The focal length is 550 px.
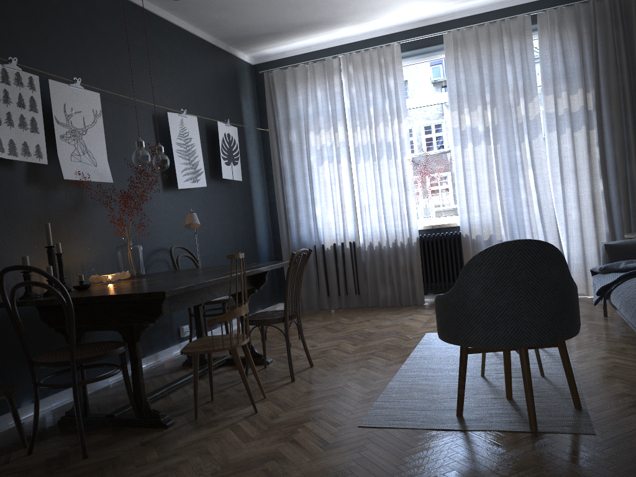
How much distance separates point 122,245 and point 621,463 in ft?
11.4

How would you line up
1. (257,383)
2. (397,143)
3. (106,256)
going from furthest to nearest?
(397,143) > (106,256) > (257,383)

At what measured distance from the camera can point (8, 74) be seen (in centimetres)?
324

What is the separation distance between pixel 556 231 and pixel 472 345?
11.3 ft

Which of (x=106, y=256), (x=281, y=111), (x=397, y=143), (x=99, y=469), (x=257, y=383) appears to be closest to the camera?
(x=99, y=469)

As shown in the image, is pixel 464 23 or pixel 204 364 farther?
pixel 464 23

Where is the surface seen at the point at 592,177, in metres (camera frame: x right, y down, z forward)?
(2.60, -0.66, 5.21)

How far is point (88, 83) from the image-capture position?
3.98m

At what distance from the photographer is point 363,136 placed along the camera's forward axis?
5.94 meters

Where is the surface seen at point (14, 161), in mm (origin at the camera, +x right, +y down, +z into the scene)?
(-1838, -518, 3336)

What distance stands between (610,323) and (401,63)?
10.8ft

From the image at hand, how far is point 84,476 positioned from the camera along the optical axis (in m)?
2.34

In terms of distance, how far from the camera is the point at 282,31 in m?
5.72

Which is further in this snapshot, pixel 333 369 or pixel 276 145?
pixel 276 145

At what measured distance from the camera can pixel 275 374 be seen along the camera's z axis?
12.1 ft

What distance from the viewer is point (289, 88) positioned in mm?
6275

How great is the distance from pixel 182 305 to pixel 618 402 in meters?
2.26

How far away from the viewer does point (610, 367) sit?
3048 millimetres

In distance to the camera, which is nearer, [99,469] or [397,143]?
[99,469]

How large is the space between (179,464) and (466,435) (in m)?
1.23

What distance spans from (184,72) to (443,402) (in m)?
3.90

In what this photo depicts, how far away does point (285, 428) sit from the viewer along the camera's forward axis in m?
2.65

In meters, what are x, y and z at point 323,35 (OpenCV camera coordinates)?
(0.06, -2.29, 5.97)
